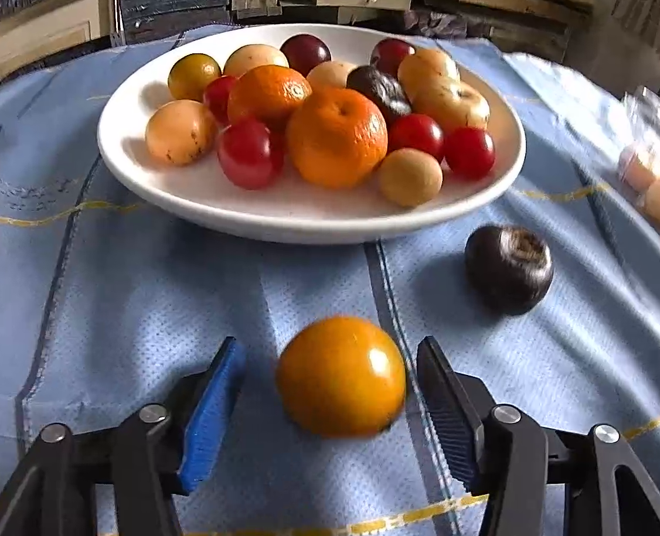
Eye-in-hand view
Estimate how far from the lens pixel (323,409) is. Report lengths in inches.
Depth: 3.8 in.
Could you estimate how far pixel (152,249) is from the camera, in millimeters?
About 147 mm.
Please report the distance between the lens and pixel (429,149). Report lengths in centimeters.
I'd say 16.2 cm.
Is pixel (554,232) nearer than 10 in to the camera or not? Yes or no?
Yes.
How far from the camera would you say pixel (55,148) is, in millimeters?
Depth: 201 mm.
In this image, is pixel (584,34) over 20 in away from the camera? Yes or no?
Yes.
